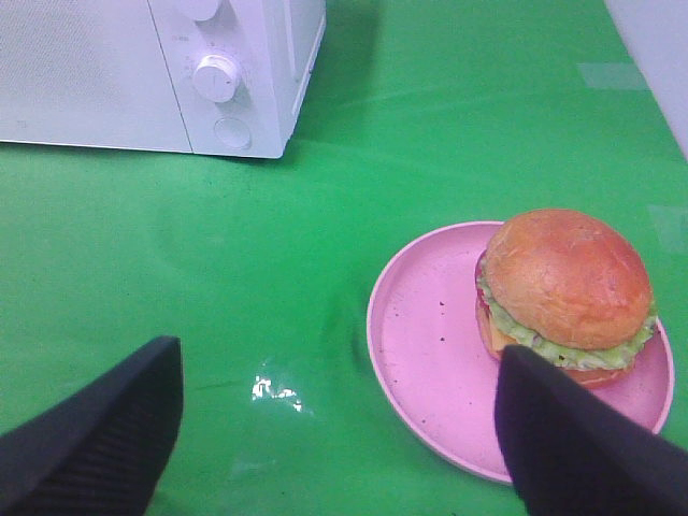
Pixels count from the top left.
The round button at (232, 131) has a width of 0.033 metres.
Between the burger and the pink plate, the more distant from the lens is the pink plate.
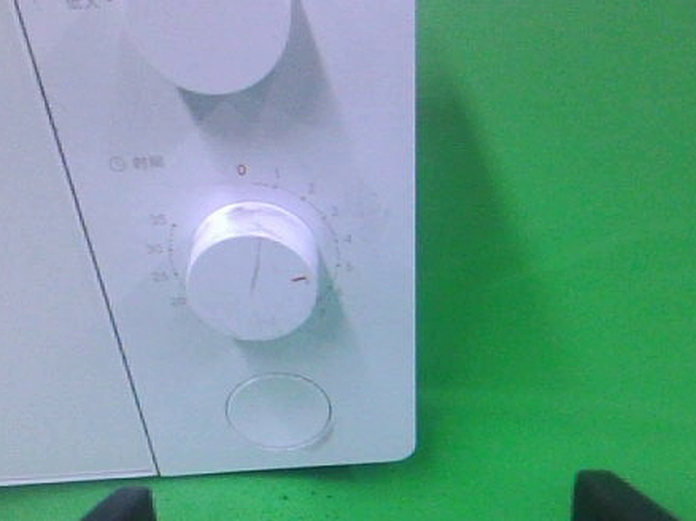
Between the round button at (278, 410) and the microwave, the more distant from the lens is the round button.
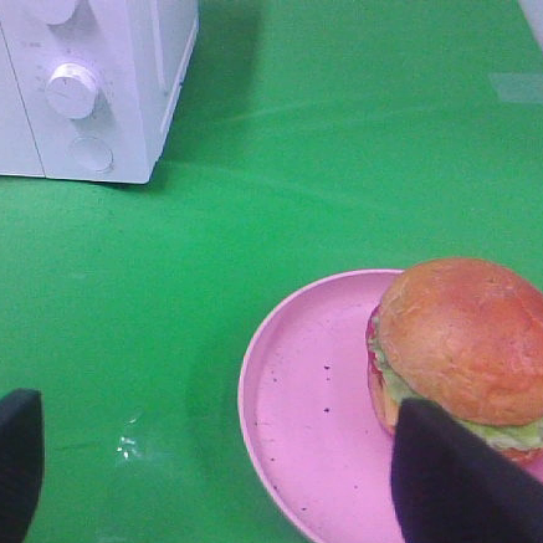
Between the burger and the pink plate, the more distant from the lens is the pink plate.
